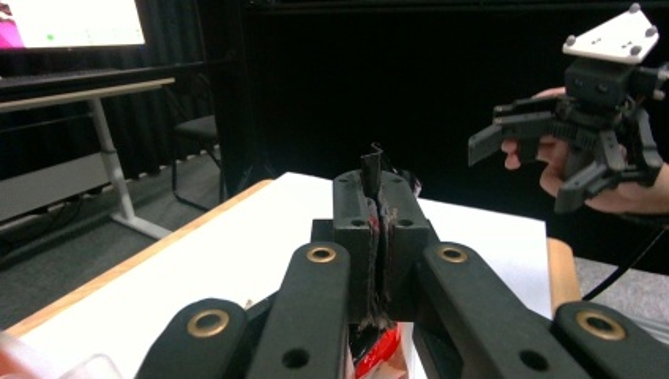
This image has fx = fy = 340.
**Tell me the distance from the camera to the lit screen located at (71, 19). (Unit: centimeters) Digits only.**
134.8

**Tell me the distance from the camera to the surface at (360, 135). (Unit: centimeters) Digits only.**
130.8

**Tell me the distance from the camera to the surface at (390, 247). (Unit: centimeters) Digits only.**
8.1

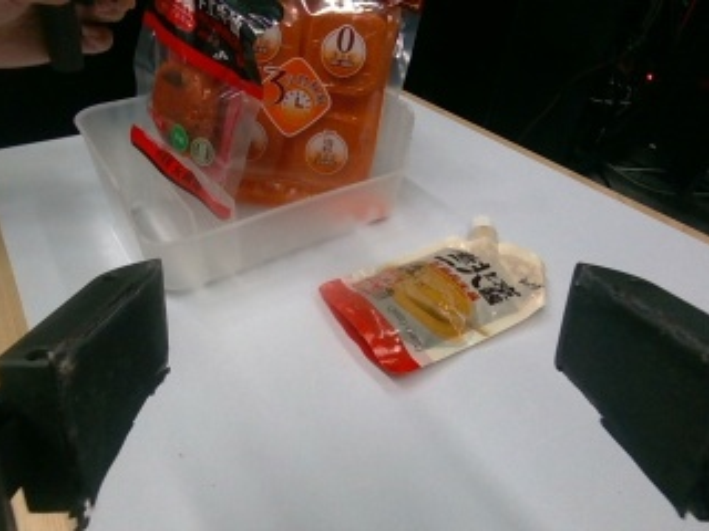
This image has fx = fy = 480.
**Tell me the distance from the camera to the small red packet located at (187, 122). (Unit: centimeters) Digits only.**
30.4

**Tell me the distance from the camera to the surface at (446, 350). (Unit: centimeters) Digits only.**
30.6

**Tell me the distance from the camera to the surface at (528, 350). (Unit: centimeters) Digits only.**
32.1

